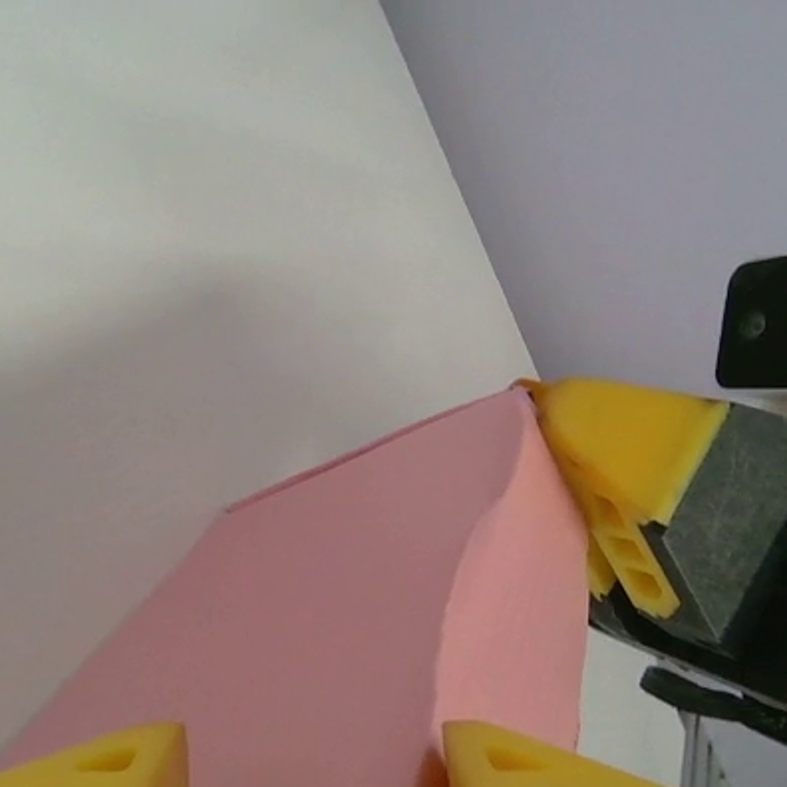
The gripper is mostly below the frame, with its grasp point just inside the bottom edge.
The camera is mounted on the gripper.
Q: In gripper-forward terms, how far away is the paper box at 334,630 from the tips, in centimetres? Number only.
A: 3.6
